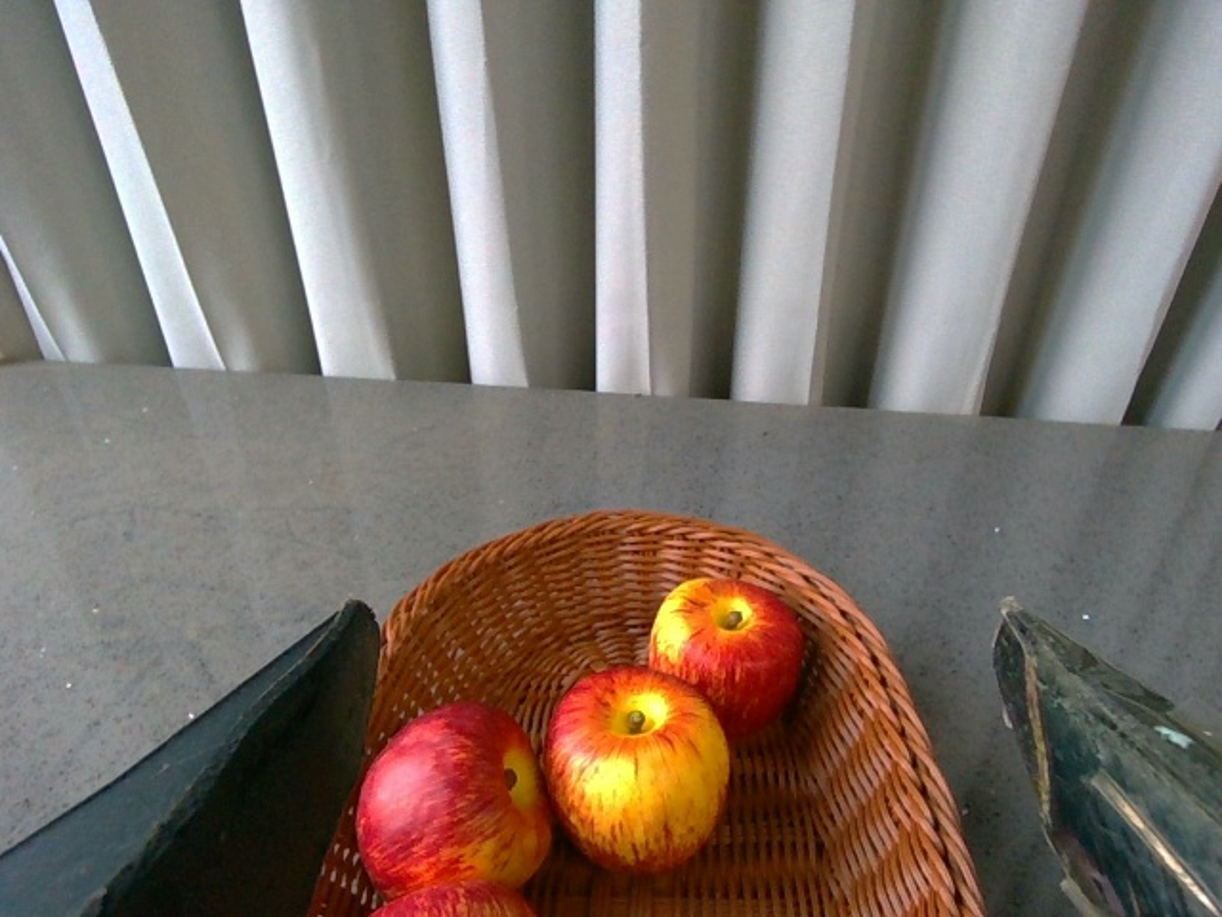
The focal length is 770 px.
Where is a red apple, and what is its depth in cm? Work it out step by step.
Position in the image: (728, 635)
Edges: (671, 592), (790, 700)
Apparent span = √((790 - 671)² + (700 - 592)²) = 161 px
Physical span ≈ 7.2 cm
Distance from the camera = focal length × physical span / apparent span = 770 × 7.2 / 161 = 34.4 cm
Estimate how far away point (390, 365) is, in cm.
73.0
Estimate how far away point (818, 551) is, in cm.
51.1
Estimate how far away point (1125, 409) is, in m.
0.681
